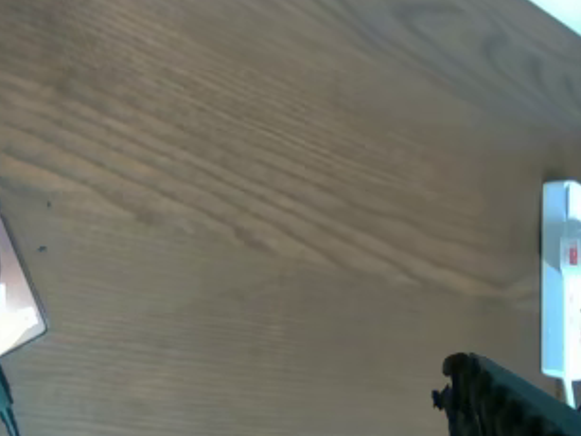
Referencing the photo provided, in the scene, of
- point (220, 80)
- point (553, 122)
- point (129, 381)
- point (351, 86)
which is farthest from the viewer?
point (553, 122)

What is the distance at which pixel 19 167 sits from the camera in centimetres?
33.8

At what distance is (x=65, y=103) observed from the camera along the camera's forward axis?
14.10 inches

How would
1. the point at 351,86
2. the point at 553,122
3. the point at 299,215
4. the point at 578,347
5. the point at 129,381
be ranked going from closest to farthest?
the point at 129,381 < the point at 299,215 < the point at 351,86 < the point at 578,347 < the point at 553,122

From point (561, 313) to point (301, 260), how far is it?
34.6 cm

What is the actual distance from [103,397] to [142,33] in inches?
9.26

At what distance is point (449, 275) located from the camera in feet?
1.989

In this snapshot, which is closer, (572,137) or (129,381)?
(129,381)

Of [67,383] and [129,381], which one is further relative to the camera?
[129,381]

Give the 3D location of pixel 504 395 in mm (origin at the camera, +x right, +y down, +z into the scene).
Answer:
(27, 23, 88)

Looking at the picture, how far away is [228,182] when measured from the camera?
43.9cm

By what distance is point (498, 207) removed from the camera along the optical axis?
671 mm

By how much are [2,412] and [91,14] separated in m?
0.244

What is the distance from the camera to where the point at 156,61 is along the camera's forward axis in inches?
15.90

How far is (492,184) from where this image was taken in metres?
0.669

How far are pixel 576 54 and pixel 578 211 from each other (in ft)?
0.735

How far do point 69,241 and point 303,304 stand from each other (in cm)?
19.5

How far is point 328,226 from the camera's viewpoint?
0.505m

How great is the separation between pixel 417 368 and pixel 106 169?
1.095ft

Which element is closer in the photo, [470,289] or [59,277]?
[59,277]

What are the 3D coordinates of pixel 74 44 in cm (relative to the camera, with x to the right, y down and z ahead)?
(-13.5, -10.8, 36.3)

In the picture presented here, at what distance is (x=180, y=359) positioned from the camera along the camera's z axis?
0.406 metres

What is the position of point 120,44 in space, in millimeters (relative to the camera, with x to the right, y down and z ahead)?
(-112, -114, 385)
